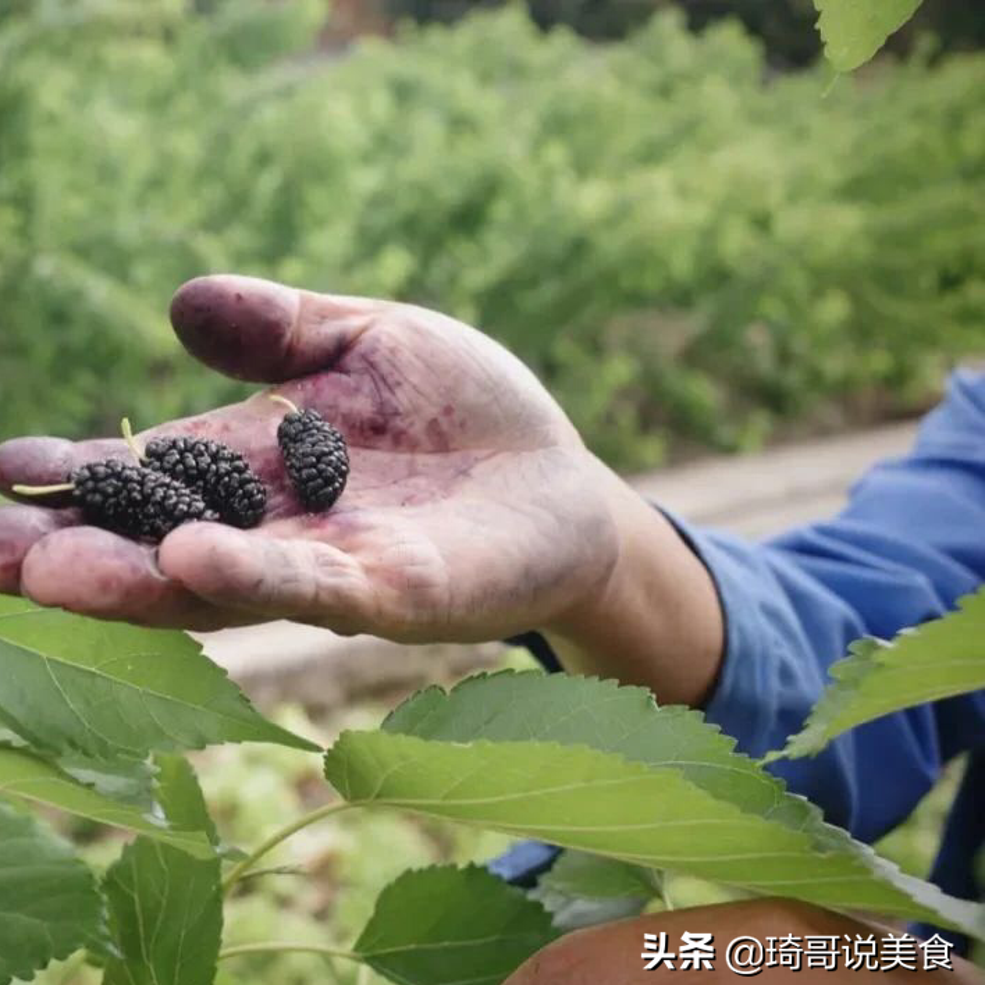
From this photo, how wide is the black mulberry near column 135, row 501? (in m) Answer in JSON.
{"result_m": 0.016}

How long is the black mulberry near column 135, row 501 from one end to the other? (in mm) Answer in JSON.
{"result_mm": 33}

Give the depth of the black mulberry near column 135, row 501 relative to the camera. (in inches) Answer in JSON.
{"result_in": 18.6}

